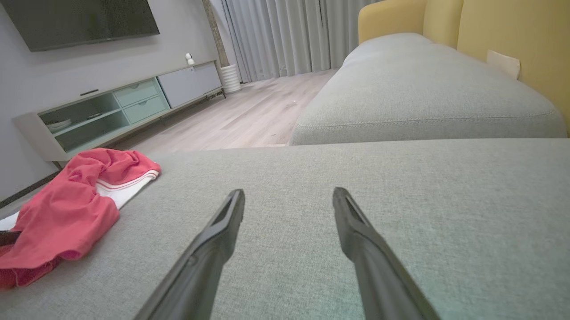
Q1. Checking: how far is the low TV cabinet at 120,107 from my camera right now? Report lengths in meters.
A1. The low TV cabinet at 120,107 sits about 1.797 meters away.

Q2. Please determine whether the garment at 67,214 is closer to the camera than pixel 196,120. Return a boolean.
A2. true

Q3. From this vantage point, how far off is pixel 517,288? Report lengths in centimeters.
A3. Approximately 11.4 centimeters.

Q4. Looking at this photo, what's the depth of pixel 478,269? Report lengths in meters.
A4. The depth is 0.127 meters.

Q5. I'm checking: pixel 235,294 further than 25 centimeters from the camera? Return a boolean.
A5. false

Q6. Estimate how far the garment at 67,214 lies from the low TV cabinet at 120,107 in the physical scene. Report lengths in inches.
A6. Straight line: 78.9 inches.

